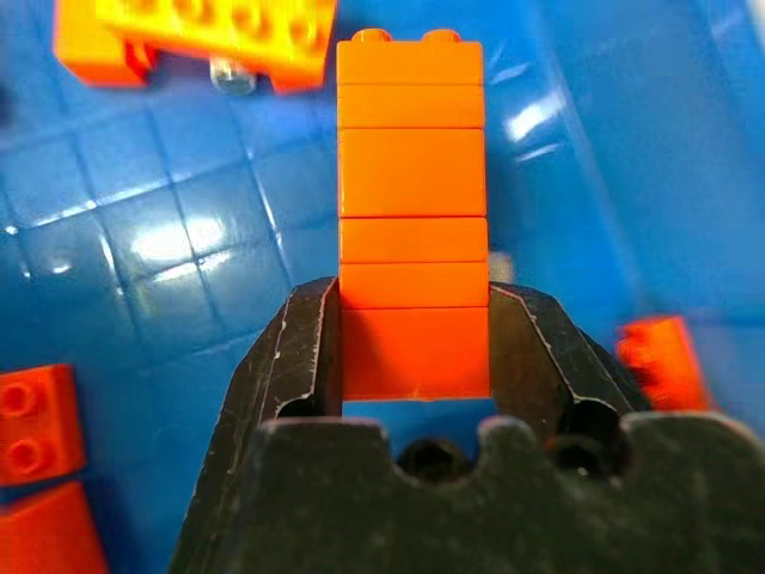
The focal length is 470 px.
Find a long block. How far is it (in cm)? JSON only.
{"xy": [397, 172], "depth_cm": 10.3}
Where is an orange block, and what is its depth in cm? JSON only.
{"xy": [402, 353], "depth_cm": 9.9}
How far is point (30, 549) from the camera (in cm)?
11.1
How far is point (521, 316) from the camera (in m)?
0.08
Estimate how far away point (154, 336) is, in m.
0.13
